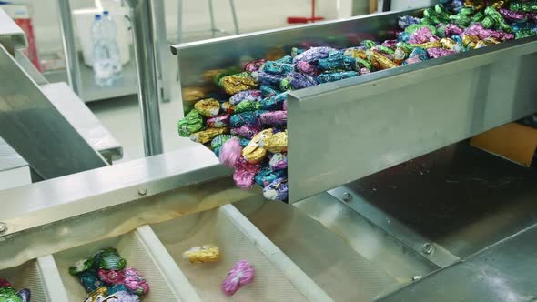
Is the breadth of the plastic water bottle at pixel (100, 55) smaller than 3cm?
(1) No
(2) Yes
1
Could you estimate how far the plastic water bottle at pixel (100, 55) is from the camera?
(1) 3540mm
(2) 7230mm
1
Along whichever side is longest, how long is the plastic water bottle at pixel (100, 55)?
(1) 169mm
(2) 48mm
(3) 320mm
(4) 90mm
3
